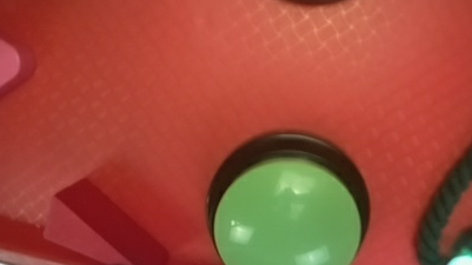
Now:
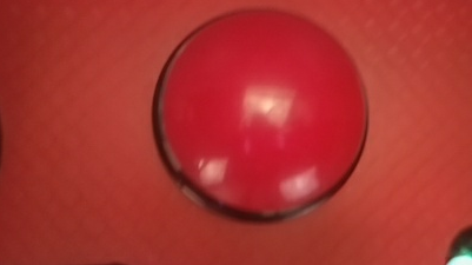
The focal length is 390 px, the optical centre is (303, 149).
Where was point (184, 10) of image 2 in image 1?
out of view
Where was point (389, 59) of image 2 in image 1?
out of view
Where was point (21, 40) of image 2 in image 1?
out of view
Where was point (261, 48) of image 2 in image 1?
out of view
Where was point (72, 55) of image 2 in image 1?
out of view
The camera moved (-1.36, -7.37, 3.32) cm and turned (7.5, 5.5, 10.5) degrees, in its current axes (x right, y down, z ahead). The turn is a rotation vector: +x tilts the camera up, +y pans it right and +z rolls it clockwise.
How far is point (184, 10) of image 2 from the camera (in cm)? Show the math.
In image 1: out of view, so can't triangulate
Depth ≈ 16.0 cm
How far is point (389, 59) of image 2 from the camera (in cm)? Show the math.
In image 1: out of view, so can't triangulate
Depth ≈ 17.4 cm
